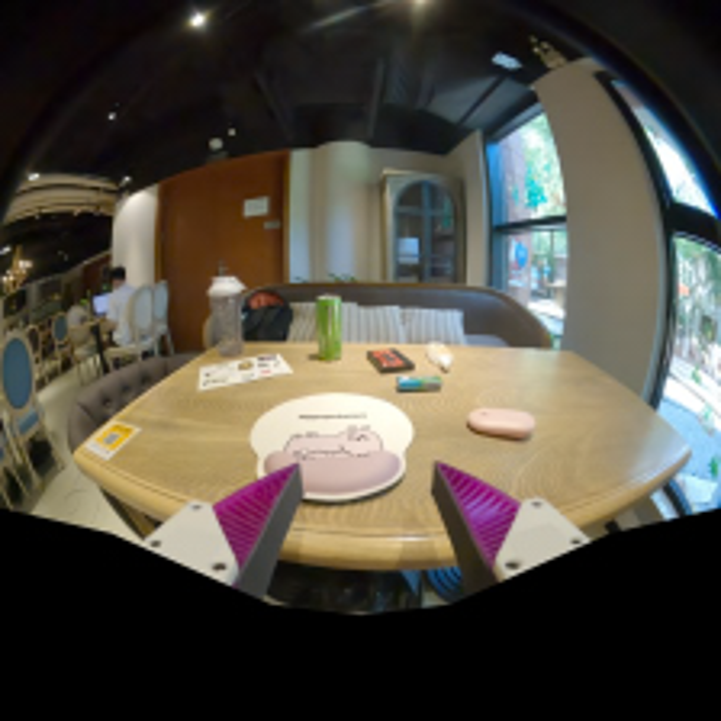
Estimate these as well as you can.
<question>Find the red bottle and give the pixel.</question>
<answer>I can't answer that: there isn't a red bottle in the photo.</answer>
